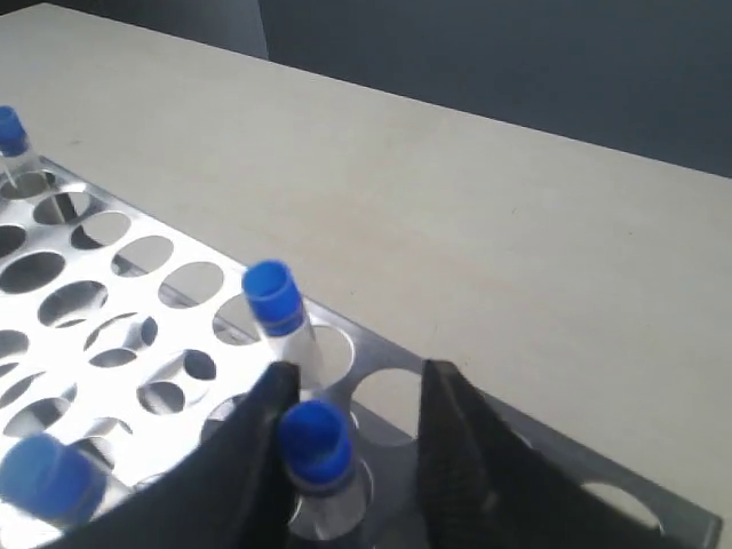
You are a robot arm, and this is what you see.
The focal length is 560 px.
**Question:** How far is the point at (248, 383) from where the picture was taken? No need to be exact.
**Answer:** approximately 15 centimetres

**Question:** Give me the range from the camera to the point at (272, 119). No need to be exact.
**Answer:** approximately 45 centimetres

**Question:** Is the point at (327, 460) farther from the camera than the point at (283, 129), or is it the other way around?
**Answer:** the point at (283, 129)

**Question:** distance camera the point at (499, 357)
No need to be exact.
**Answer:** approximately 26 centimetres

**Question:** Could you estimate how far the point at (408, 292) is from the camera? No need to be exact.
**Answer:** approximately 29 centimetres

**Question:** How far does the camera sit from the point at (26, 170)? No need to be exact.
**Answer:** approximately 22 centimetres

